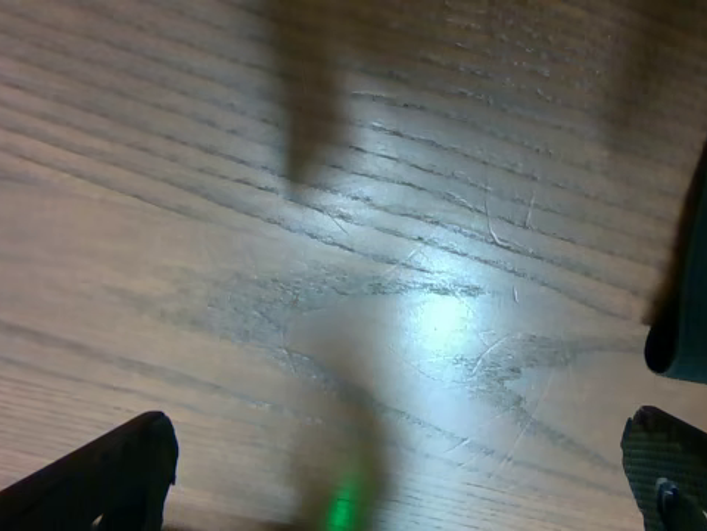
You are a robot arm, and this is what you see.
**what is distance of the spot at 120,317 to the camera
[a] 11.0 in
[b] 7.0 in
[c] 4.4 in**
b

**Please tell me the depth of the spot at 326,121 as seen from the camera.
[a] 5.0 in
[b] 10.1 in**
a

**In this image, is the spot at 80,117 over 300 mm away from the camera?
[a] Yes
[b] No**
b

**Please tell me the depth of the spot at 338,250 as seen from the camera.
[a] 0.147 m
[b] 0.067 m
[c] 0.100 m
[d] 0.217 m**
a

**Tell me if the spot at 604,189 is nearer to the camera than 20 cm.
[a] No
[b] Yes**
b

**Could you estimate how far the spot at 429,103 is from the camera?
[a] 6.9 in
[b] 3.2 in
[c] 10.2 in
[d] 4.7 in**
d

